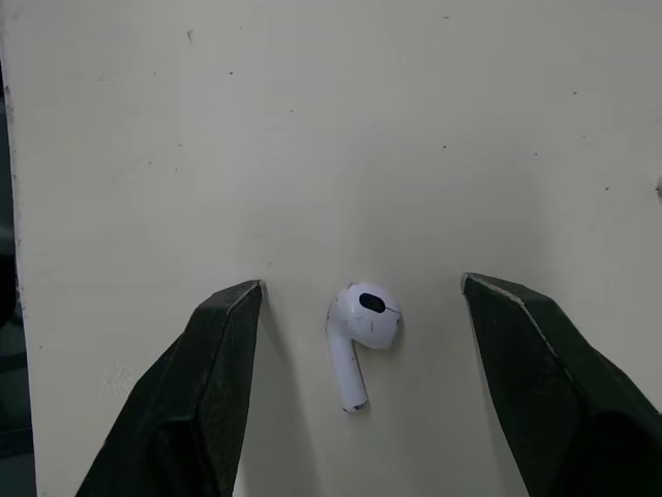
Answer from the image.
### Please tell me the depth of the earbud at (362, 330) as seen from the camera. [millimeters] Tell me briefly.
The z-distance from the camera to the earbud at (362, 330) is 98 mm.

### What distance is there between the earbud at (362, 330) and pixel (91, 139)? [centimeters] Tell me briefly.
The Euclidean distance from the earbud at (362, 330) to pixel (91, 139) measures 8.8 cm.

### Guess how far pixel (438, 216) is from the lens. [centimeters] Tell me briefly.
From the viewpoint of this photo, pixel (438, 216) is 10.3 cm away.

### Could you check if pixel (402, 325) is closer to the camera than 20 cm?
yep

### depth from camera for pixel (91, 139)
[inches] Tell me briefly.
From the lens, pixel (91, 139) is about 4.2 in away.

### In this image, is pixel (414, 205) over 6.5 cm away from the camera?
yep

